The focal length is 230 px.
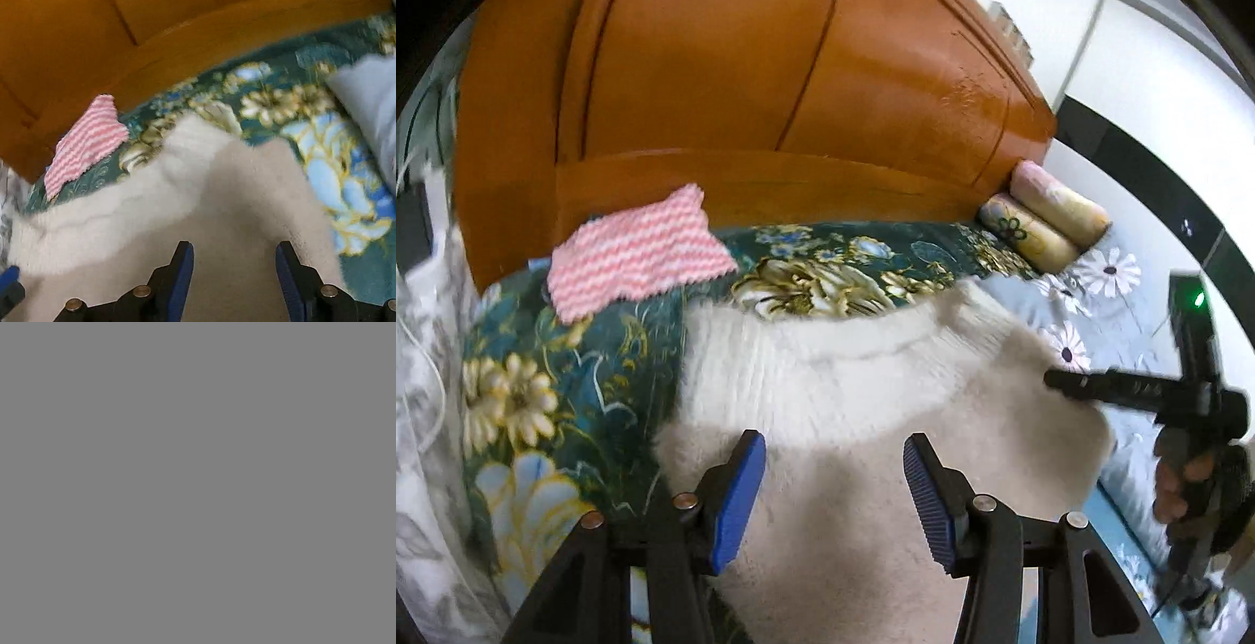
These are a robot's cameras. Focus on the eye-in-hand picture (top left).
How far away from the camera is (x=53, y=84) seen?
394 mm

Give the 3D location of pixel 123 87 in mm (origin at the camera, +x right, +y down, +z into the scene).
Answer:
(-162, -158, 466)

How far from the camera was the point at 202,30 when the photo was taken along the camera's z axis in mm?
430

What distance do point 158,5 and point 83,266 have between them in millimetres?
433

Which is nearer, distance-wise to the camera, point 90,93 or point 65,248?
point 65,248

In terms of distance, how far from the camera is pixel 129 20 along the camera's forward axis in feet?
1.227

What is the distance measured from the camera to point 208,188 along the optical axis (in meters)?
0.184

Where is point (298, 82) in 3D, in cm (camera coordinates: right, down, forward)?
(16.8, -13.9, 36.1)

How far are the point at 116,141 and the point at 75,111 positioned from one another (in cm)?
13.8

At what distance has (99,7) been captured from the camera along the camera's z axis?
0.336 meters

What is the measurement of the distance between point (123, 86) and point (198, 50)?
17.3cm

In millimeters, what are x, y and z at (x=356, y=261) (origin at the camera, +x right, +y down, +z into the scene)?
(160, 100, 181)

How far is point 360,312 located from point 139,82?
507 millimetres

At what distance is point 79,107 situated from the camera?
1.492ft

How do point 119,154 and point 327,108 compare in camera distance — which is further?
point 119,154

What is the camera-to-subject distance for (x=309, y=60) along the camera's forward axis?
1.277 feet

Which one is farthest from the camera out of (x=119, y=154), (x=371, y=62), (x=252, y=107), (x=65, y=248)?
(x=119, y=154)

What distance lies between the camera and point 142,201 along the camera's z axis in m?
0.214

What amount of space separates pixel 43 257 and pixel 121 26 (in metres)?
0.398

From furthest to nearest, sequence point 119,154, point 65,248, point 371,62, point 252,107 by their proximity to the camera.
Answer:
point 119,154
point 252,107
point 371,62
point 65,248

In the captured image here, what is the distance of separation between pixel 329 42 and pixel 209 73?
0.277 metres

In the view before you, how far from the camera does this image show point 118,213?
215 mm
